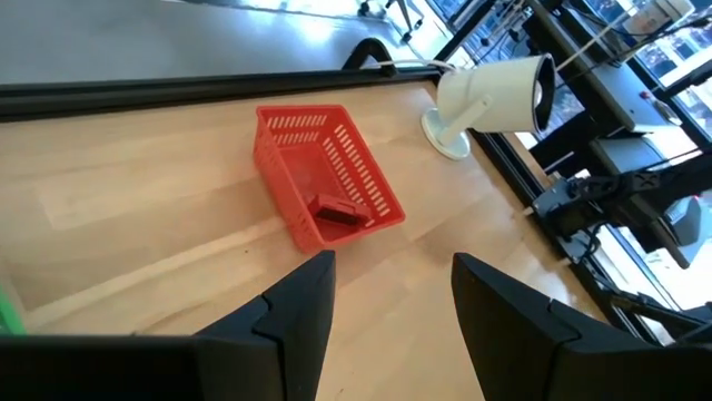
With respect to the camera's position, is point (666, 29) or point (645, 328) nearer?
point (645, 328)

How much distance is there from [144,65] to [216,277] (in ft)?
4.65

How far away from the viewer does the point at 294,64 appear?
6.163 ft

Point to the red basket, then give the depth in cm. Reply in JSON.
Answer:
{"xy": [325, 174], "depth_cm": 42.3}

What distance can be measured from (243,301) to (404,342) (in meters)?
0.17

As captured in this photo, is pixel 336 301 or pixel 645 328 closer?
pixel 336 301

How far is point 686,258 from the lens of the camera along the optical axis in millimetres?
773

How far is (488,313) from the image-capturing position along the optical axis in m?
0.08

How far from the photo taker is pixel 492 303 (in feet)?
0.26

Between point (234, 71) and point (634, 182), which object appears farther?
point (234, 71)

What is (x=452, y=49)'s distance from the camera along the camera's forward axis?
2137 millimetres

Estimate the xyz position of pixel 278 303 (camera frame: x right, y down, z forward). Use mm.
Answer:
(-16, 20, 71)

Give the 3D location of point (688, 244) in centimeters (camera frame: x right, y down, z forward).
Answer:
(73.4, 9.0, 79.5)

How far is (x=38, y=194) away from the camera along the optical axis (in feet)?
0.85

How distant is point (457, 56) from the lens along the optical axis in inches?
87.92

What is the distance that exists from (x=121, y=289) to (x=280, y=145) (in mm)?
209

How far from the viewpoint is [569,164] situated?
3.144 feet

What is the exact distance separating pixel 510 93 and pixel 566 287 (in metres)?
0.34
